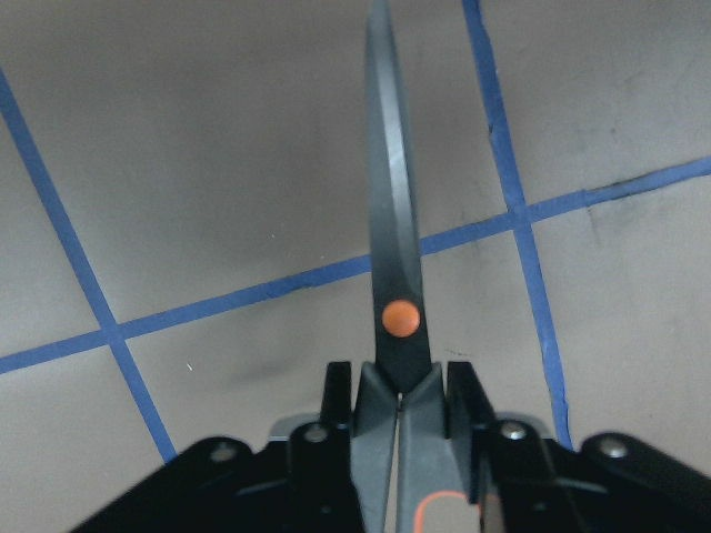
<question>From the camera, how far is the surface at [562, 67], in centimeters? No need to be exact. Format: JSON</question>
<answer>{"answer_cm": 26}</answer>
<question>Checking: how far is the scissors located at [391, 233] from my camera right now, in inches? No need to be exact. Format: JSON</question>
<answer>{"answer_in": 6}</answer>
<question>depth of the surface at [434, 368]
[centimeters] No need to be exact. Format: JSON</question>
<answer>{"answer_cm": 14}</answer>
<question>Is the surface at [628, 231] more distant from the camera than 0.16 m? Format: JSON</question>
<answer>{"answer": true}</answer>
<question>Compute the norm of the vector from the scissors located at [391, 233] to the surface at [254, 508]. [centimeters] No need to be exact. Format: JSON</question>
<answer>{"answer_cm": 8}</answer>
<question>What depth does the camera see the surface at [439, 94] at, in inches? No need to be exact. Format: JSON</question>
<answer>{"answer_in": 10}</answer>
